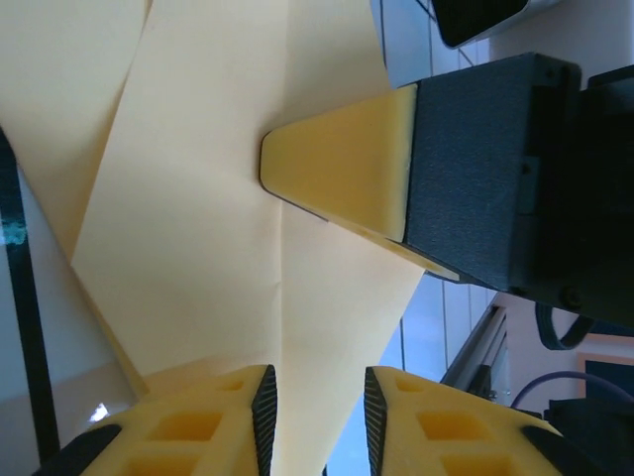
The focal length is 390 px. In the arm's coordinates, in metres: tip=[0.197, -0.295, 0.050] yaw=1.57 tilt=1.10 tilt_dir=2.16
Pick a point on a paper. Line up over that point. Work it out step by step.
Paper: at (198, 248)
Going straight down, the gripper lands at: (200, 360)
Offset right in the picture ≈ -0.002 m
Offset up in the picture ≈ 0.033 m
Picture right, in the arm's axes = (cos(yaw), sin(yaw)) = (cos(1.57), sin(1.57)) = (0.001, 1.000)
Picture up, in the arm's axes = (-sin(yaw), cos(yaw)) = (-1.000, 0.001)
Move = offset right * picture right + offset up * picture up = -0.002 * (0.001, 1.000) + 0.033 * (-1.000, 0.001) = (-0.033, -0.002) m
Target = tip + move = (0.197, -0.295) + (-0.033, -0.002) = (0.164, -0.297) m
Distance to move = sqrt((-0.033)^2 + (-0.002)^2) = 0.033 m
Lined up already (within 0.02 m)? 0.033 >= 0.02, so no
